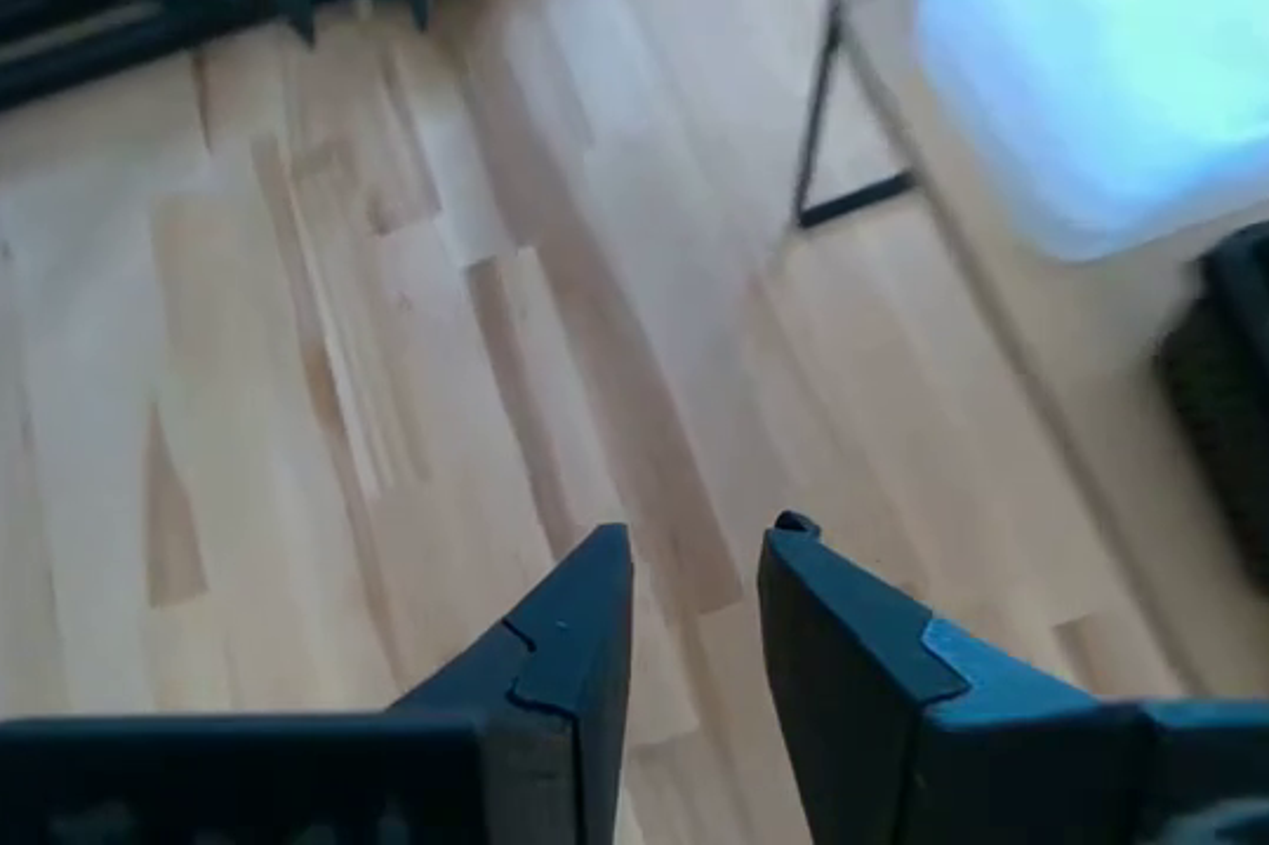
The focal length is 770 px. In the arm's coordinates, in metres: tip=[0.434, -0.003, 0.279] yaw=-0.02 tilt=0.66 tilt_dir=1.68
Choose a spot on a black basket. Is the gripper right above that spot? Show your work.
Black basket: at (1263, 351)
Going straight down, the gripper lands at: (706, 627)
Offset right in the image ≈ 0.197 m
Offset up in the image ≈ 0.087 m
Image right, in the arm's axes = (cos(yaw), sin(yaw)) = (cos(-0.02), sin(-0.02)) = (1.000, -0.020)
Image up, in the arm's axes = (-sin(yaw), cos(yaw)) = (0.020, 1.000)
Move = offset right * image right + offset up * image up = 0.197 * (1.000, -0.020) + 0.087 * (0.020, 1.000) = (0.199, 0.083) m
New position = tip + move = (0.434, -0.003) + (0.199, 0.083) = (0.633, 0.080) m
Length of the move = sqrt(0.199^2 + 0.083^2) = 0.216 m
Lined up (within 0.02 m)? 0.216 >= 0.02, so no
